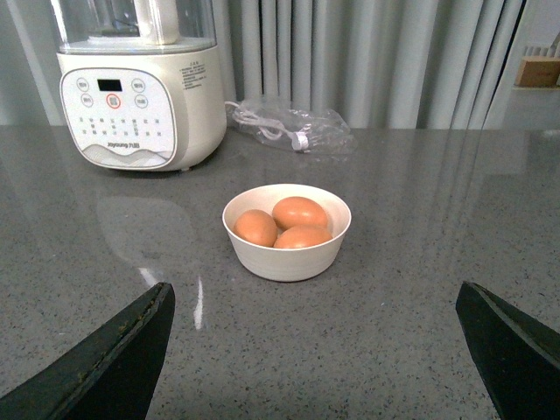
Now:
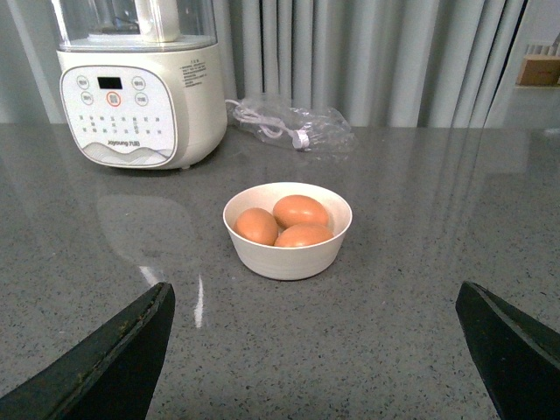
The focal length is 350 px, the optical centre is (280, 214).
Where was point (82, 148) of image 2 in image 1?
[82, 150]
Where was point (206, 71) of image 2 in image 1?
[205, 73]
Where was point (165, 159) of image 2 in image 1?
[165, 161]
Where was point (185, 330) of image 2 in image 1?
[185, 331]
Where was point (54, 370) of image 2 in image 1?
on the gripper
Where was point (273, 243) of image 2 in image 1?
[272, 245]
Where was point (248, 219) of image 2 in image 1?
[247, 220]
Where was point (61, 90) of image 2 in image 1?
[61, 92]
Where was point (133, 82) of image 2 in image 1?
[133, 84]
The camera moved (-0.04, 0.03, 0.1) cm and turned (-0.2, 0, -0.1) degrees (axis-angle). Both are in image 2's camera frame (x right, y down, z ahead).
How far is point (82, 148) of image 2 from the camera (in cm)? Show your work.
In image 1: (82, 150)
Lens distortion: small
Corrected for the turn = (82, 150) rotated by (0.2, 0, 0.1) degrees = (82, 148)
Shift in x = 82 - 82 = 0 px, too small to triangulate
Depth: about 46.8 cm
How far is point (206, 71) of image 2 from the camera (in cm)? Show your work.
In image 1: (205, 73)
Lens distortion: small
Corrected for the turn = (205, 73) rotated by (0.2, 0, 0.1) degrees = (205, 71)
Shift in x = 205 - 206 = -1 px, too small to triangulate
Depth: about 46.7 cm
